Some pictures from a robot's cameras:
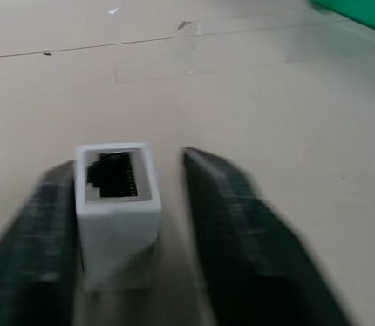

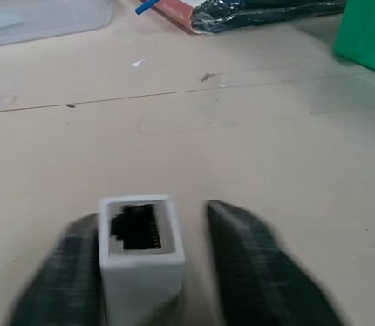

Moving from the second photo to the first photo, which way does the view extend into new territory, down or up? down
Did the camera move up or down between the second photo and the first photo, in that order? down
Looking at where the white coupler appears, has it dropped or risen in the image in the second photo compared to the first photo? dropped
